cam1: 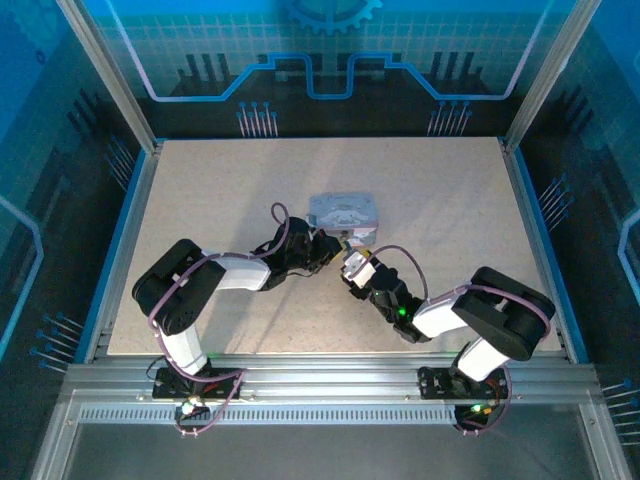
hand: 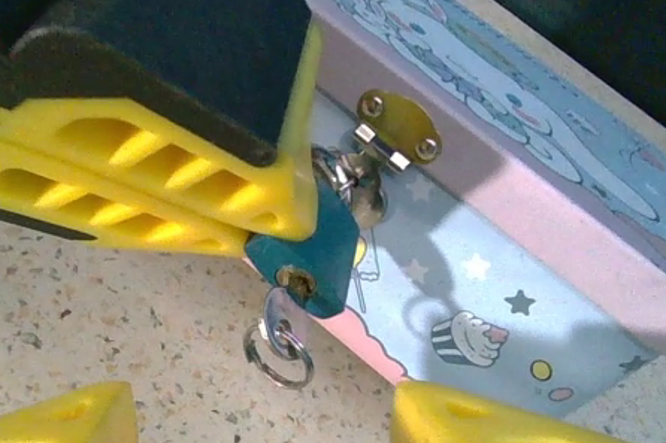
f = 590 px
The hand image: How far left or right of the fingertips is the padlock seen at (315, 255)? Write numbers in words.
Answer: One centimetre to the right.
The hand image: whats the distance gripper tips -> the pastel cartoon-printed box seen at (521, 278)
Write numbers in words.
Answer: Eight centimetres.
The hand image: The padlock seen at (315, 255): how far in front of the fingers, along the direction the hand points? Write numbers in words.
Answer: Three centimetres.
